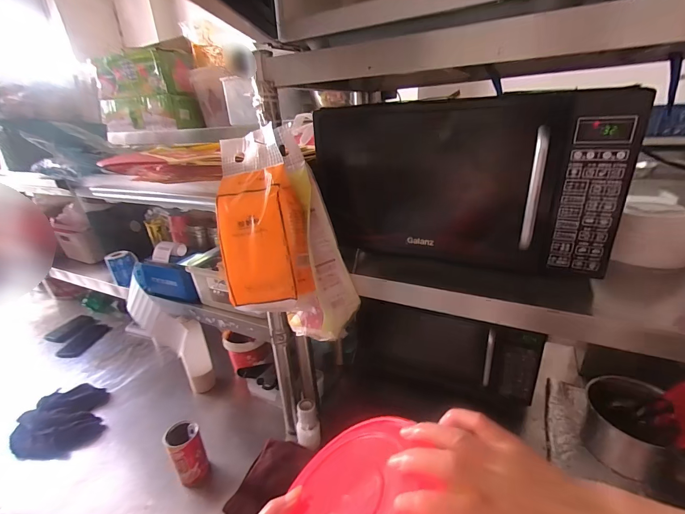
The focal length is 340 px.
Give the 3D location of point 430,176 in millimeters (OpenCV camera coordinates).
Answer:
(169, -155, 651)

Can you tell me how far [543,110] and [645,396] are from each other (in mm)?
600

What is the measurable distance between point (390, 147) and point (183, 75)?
3.020ft

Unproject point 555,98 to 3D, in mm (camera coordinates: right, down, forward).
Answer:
(363, -270, 577)

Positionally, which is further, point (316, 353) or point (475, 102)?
point (316, 353)

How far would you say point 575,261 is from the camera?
0.473m

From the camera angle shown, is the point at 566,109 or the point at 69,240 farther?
the point at 69,240

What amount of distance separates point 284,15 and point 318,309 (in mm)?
477

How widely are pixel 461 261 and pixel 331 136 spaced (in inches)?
13.45

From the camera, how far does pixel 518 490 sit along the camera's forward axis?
22.2cm

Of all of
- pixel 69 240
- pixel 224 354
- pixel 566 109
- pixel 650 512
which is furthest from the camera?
pixel 69 240

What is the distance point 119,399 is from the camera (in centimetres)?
91.2

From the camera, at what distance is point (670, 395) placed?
0.671m

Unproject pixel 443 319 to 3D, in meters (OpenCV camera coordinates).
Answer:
(0.276, 0.170, 0.920)

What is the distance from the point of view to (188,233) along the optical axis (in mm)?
903

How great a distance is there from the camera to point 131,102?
1168mm

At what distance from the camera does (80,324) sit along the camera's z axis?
1166 millimetres

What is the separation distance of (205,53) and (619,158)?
116.2 centimetres

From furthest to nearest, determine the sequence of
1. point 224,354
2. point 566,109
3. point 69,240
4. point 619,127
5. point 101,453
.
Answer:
point 69,240 → point 224,354 → point 101,453 → point 566,109 → point 619,127

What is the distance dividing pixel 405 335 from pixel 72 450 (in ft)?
2.768

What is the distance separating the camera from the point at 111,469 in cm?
74.3

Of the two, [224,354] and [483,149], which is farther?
[224,354]

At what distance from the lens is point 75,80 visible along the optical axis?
88.0cm
